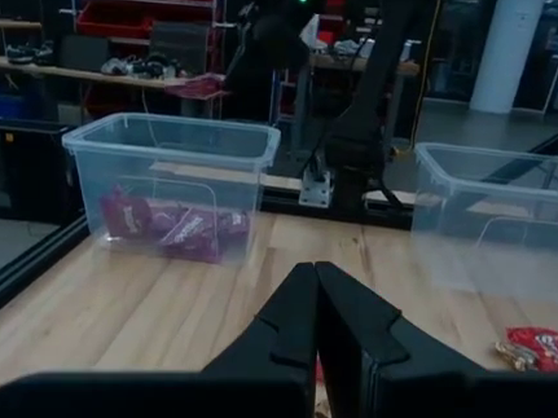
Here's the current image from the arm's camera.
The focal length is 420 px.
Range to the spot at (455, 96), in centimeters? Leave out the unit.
499.7

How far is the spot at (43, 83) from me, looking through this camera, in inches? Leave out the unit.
119.4

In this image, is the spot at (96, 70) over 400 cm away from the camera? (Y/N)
N

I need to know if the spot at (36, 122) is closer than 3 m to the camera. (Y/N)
Y

